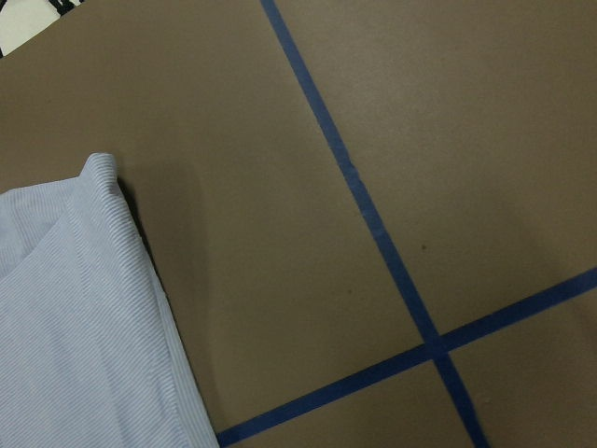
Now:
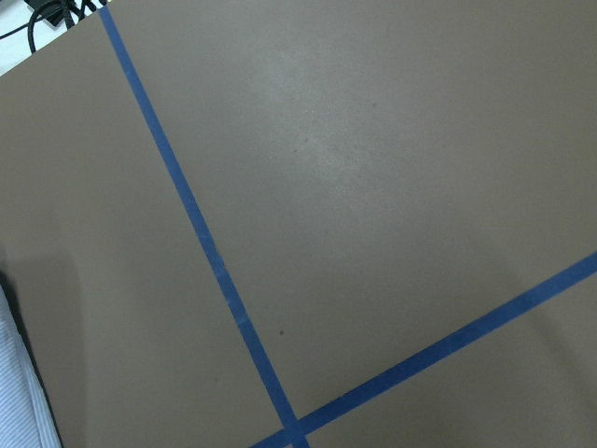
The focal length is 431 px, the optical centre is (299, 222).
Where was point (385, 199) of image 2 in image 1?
[546, 112]
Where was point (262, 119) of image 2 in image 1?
[403, 27]
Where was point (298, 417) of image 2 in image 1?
[440, 333]
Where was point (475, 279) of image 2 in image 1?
out of view
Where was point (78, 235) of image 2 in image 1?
[200, 143]
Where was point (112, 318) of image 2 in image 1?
[237, 226]
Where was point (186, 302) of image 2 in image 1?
[316, 213]
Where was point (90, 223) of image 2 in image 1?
[213, 132]
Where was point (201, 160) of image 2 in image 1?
[333, 69]
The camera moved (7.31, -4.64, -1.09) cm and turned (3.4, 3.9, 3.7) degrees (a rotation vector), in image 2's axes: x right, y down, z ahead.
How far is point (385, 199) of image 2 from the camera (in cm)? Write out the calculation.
In image 1: (546, 112)
Lens distortion: small
Without the rotation = (546, 112) rotated by (-3.4, -3.9, -3.7) degrees = (499, 128)
Shift in x = 499 - 385 = 114 px
Pixels from centre = 499 - 299 = 200 px
Depth = (focal length · move right - pixels from centre · move ahead) / shift = (431 · 7.31 - 200 · (-1.09)) / 114 = (3150.61 - (-218)) / 114 = 3368.61 / 114 = 29.5 cm
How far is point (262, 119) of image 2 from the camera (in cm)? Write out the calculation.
In image 1: (403, 27)
Lens distortion: small
Without the rotation = (403, 27) rotated by (-3.4, -3.9, -3.7) degrees = (359, 54)
Shift in x = 359 - 262 = 97 px
Pixels from centre = 359 - 299 = 60 px
Depth = (focal length · move right - pixels from centre · move ahead) / shift = (431 · 7.31 - 60 · (-1.09)) / 97 = (3150.61 - (-65.4)) / 97 = 3216.01 / 97 = 33.2 cm
